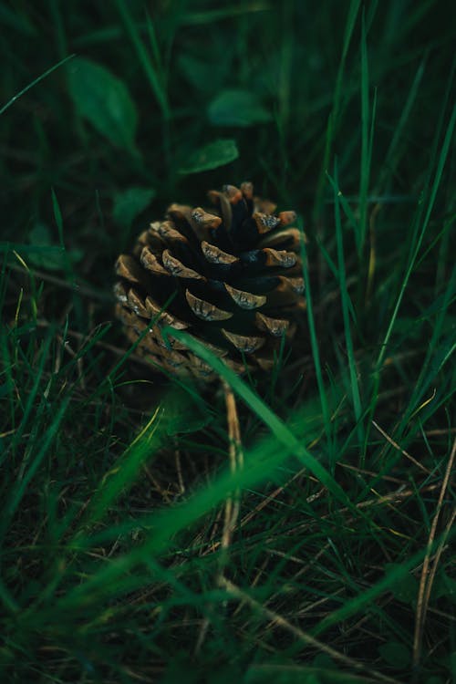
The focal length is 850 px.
- nearer to lens (the blade of grass at pixel (x=347, y=316) / the green leaf at pixel (x=103, y=102)): The blade of grass.
- the pine cone at pixel (x=213, y=283) depth: 21.7 cm.
- width across the pine cone at pixel (x=213, y=283): 4.9 cm.
